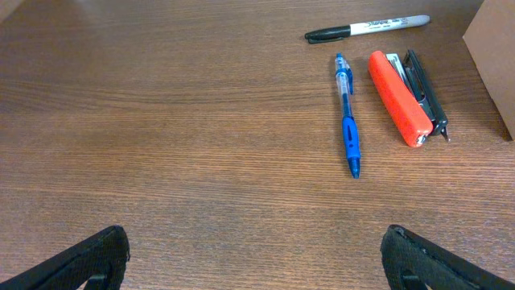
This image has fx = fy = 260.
Swinging the camera to the right, is the blue pen at 344,72 lost from view later or earlier than the middle of the current shot?
a. later
b. earlier
a
Which side, right or left, should the arm veer to deliberately nudge the blue pen at 344,72?
a. right
b. left
a
